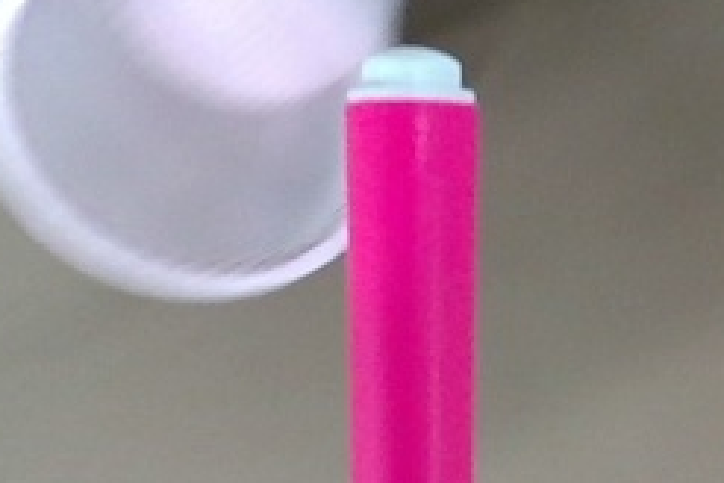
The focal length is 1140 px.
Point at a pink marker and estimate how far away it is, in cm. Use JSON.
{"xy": [410, 107], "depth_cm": 11.8}
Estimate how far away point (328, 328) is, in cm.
41.0
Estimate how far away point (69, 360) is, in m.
0.414
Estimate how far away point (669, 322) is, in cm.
41.3
